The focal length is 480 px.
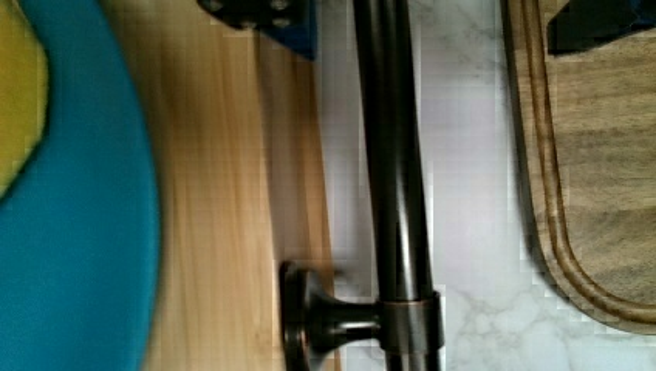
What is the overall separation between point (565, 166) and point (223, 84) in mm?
182

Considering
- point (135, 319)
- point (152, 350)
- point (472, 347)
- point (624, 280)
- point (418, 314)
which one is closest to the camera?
point (135, 319)

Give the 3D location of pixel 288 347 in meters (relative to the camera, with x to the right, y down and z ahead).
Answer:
(-0.016, 0.058, 0.167)

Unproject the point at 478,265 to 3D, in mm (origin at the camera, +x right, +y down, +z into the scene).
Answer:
(79, 47, 263)

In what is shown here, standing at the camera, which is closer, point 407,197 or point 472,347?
point 407,197

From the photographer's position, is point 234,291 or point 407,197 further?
point 407,197

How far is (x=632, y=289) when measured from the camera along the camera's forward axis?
0.783 feet

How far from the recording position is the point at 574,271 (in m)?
0.24

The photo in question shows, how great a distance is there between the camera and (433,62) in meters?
0.27

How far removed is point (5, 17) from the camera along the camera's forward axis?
0.13 meters

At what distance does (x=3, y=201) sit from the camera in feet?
0.49

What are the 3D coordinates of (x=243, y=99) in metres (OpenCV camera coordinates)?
(-0.028, -0.025, 0.146)

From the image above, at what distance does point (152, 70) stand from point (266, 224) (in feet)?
0.20

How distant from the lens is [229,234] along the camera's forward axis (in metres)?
0.15

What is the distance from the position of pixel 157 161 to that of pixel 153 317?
48mm

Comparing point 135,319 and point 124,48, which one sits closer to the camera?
point 135,319

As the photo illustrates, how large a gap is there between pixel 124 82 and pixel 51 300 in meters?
0.07

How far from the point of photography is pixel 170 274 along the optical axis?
0.484 ft

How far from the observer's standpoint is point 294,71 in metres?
0.24

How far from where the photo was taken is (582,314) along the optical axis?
25.6cm

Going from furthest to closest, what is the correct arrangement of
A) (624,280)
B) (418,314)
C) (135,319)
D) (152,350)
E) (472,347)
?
1. (472,347)
2. (624,280)
3. (418,314)
4. (152,350)
5. (135,319)

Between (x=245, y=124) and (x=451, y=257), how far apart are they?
6.38 inches

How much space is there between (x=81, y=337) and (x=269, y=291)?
2.19 inches
